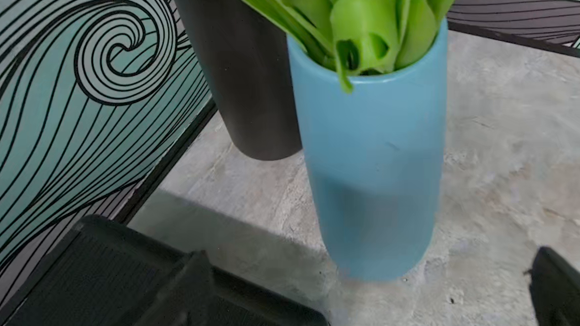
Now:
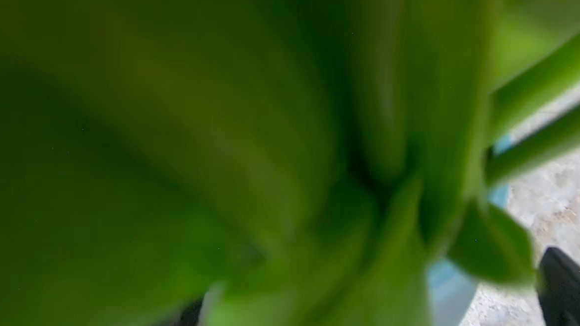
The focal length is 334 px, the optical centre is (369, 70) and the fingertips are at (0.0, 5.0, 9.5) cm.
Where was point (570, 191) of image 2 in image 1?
[524, 156]
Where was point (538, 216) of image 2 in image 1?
[497, 174]
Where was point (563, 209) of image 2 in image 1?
[518, 169]
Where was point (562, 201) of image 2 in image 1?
[517, 164]
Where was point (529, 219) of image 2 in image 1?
[490, 175]
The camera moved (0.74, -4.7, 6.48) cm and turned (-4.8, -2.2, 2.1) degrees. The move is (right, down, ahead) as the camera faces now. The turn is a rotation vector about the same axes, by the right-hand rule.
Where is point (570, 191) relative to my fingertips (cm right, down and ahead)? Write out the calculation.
Same point in image 1: (524, 156)
Lens distortion: small
Without the rotation = (524, 156) rotated by (4.8, 2.2, -2.1) degrees = (540, 122)
Parallax in y = 122 - 191 = -69 px
Pixels from centre = 122 - 70 = 52 px
Depth = (focal length · move down - pixels from centre · move ahead) / parallax = (334 · (-4.7) - 52 · 6.48) / (-69) = (-1569.8 - 336.96) / (-69) = -1906.76 / (-69) = 27.6 cm
Right of the camera ≈ 16.6 cm
Down from the camera ≈ 9.4 cm
From the fingertips = (right, down, depth) - fingertips = (16.6, 9.4, 27.6) - (0.0, 5.0, 9.5) = (16.6, 4.4, 18.1) cm
Is that point where the fingertips would close? no
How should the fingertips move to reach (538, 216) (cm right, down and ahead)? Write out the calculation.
Same point in image 1: (497, 174)
Lens distortion: small
Without the rotation = (497, 174) rotated by (4.8, 2.2, -2.1) degrees = (512, 140)
Parallax in y = 140 - 216 = -76 px
Pixels from centre = 140 - 70 = 70 px
Depth = (focal length · move down - pixels from centre · move ahead) / parallax = (334 · (-4.7) - 70 · 6.48) / (-76) = (-1569.8 - 453.6) / (-76) = -2023.4 / (-76) = 26.6 cm
Right of the camera ≈ 13.5 cm
Down from the camera ≈ 10.9 cm
From the fingertips = (right, down, depth) - fingertips = (13.5, 10.9, 26.6) - (0.0, 5.0, 9.5) = (13.5, 5.9, 17.1) cm
Is that point where the fingertips would close? no
